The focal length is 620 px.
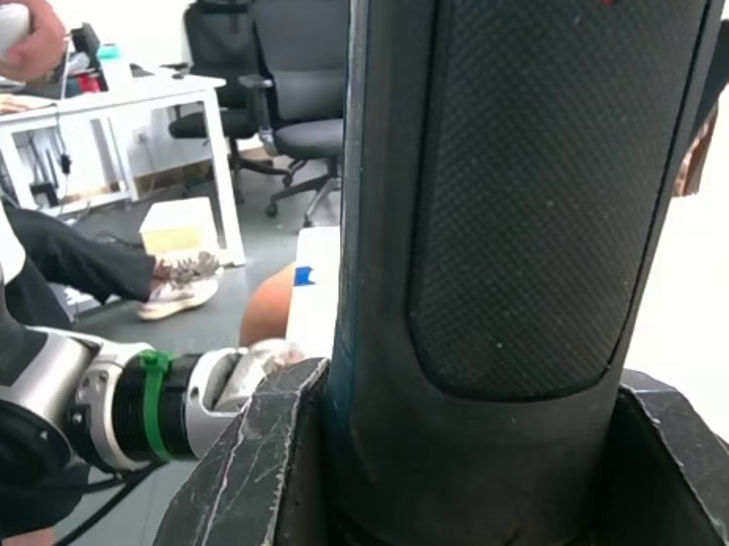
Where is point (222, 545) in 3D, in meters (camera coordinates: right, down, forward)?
(-0.013, 0.025, 0.057)

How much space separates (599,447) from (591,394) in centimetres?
1.1

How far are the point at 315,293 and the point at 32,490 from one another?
0.28 m

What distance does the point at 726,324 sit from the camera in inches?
18.36

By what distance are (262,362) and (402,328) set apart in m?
0.27

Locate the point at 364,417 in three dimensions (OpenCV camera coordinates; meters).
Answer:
(0.000, 0.016, 0.068)

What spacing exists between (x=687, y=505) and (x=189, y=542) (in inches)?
1.93

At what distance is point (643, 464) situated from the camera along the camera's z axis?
6.7 centimetres

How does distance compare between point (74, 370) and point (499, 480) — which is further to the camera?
point (74, 370)

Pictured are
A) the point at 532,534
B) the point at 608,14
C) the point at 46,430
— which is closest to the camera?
the point at 608,14

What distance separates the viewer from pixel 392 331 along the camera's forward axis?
0.205 ft

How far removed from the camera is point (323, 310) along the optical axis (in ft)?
1.73

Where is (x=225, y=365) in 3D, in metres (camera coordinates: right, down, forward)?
(-0.072, 0.048, 0.326)

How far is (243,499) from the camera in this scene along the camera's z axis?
0.200 ft

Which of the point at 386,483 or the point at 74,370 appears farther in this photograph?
the point at 74,370

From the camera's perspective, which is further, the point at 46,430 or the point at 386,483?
the point at 46,430

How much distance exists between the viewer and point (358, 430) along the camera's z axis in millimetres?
70

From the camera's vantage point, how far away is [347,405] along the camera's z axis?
71 millimetres

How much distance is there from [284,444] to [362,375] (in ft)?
0.04

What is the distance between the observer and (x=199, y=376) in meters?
0.32

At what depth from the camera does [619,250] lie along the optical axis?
0.193 ft

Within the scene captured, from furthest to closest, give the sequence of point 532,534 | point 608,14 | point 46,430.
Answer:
1. point 46,430
2. point 532,534
3. point 608,14
